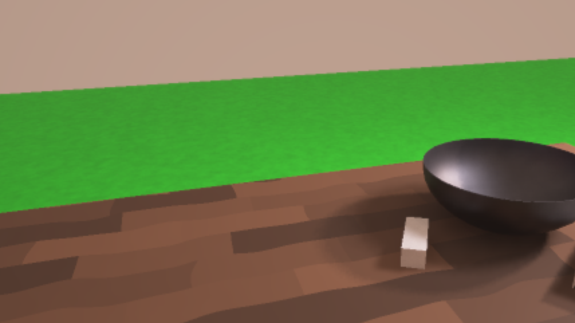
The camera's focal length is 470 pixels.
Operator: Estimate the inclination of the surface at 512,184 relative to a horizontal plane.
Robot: ~37°
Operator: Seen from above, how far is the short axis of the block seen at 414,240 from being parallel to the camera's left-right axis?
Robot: ~18°
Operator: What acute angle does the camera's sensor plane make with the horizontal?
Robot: ~69°
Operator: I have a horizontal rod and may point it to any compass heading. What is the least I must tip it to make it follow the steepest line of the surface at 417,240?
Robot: ~0°
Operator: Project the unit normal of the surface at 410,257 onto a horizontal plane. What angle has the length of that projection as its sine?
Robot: ~90°
